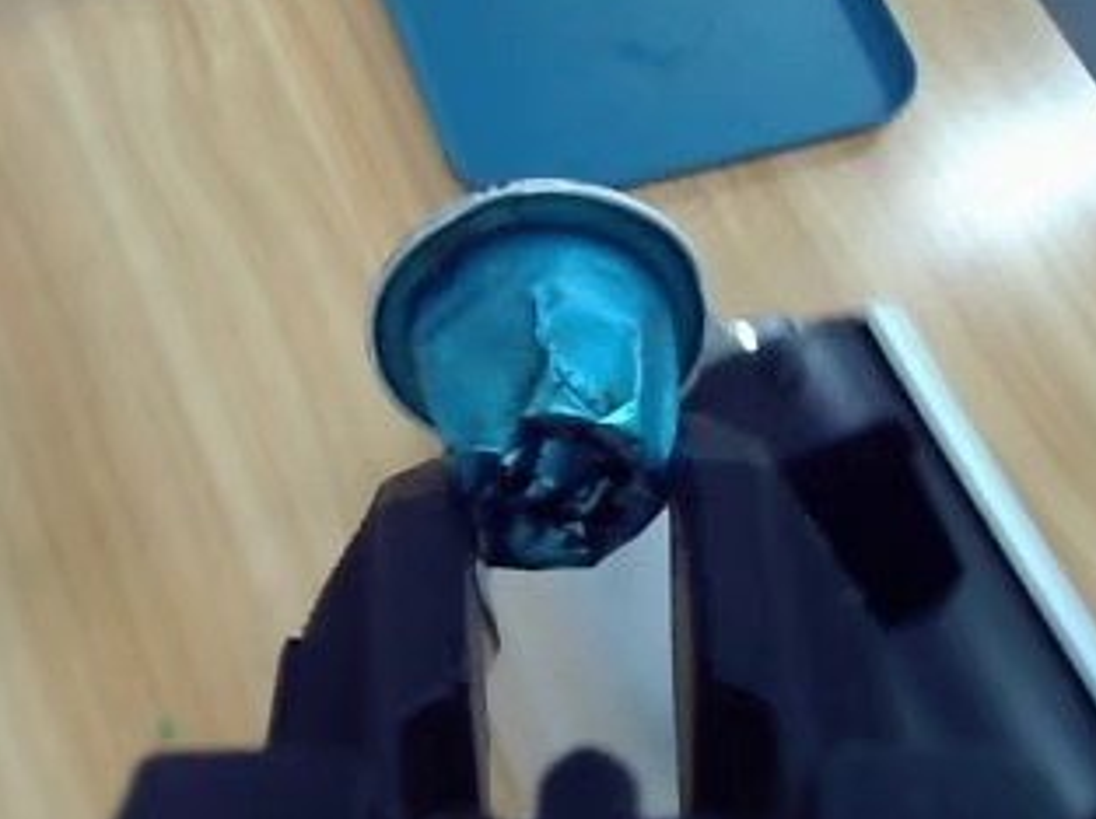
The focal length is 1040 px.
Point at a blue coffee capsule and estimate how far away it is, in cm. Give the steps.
Location: (540, 316)
Edges: (474, 198), (649, 517)
Size in pixels = sqrt((649 - 474)^2 + (517 - 198)^2) = 364 px
Physical size ≈ 4.3 cm
Distance from the camera = focal length * physical size / size in pixels = 1040 * 4.3 / 364 = 12.3 cm
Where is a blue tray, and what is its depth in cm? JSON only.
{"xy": [635, 22], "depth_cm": 49.5}
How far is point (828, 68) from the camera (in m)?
0.51
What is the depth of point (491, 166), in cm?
45.6
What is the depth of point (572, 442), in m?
0.11
